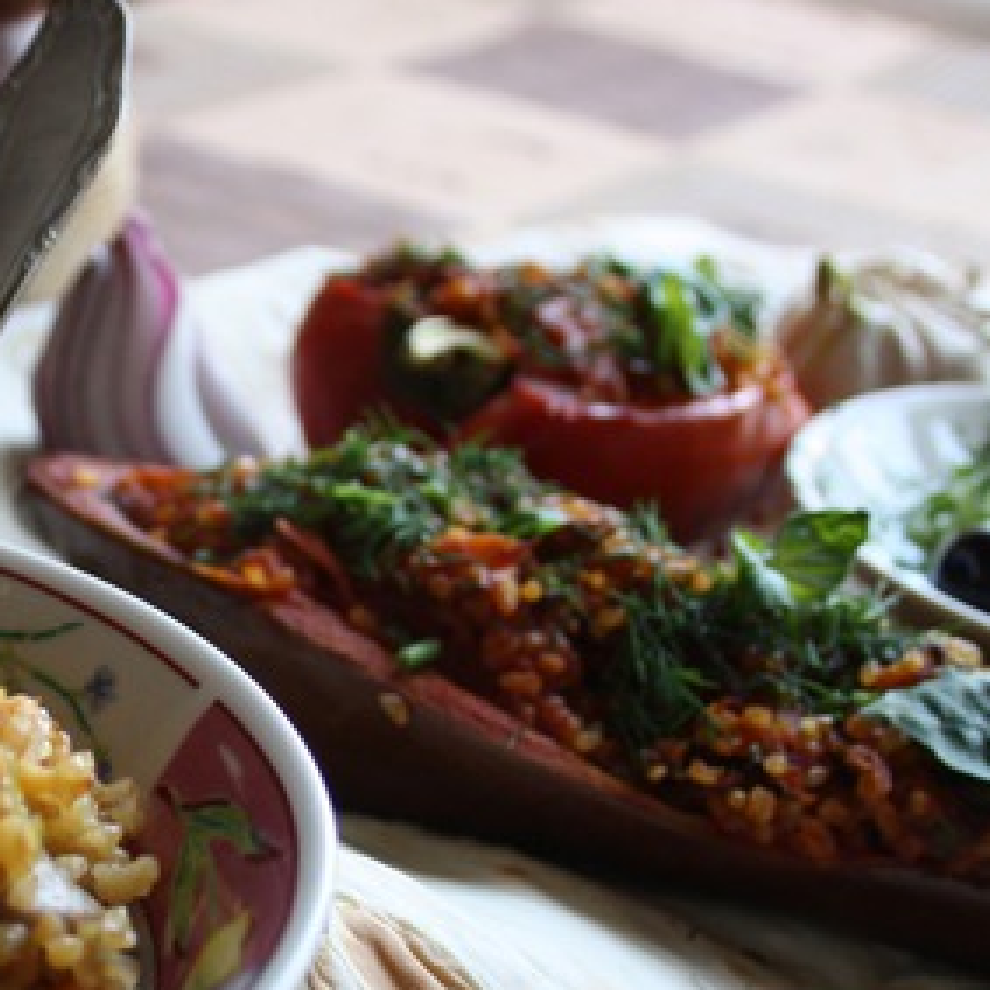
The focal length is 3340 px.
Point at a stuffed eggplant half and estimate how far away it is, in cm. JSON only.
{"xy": [722, 725], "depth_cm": 45.4}
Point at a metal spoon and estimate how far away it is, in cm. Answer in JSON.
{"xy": [1, 236], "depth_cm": 42.8}
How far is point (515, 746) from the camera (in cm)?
45.6
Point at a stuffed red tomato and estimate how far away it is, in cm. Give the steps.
Position in the image: (561, 376)
Edges: (302, 323), (802, 421)
Apparent size = √((802 − 302)² + (421 − 323)²) = 510 px
True size ≈ 8.5 cm
Distance = focal length × true size / apparent size = 3340 × 8.5 / 510 = 55.7 cm
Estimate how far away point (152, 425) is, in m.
0.54
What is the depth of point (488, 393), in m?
0.56
